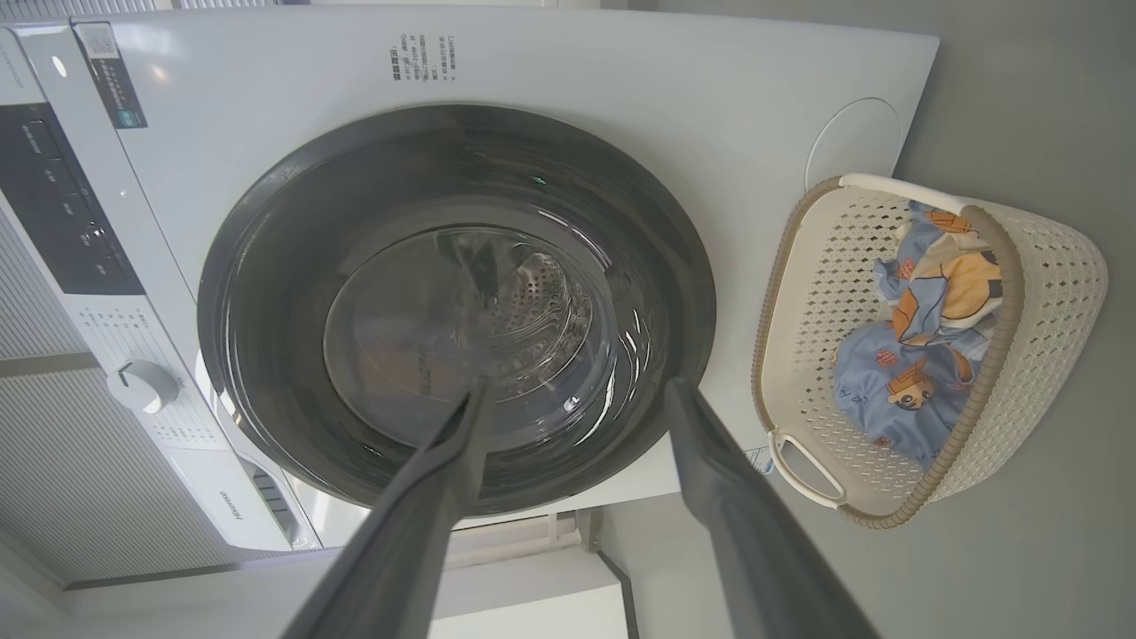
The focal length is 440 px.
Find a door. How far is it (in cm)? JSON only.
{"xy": [265, 266], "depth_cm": 32.9}
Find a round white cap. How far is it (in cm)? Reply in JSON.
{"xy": [852, 143], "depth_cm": 40.6}
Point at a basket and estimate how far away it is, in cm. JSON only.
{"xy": [1046, 293], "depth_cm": 25.9}
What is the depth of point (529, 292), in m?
0.471
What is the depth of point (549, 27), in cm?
31.4
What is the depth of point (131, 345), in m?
0.382
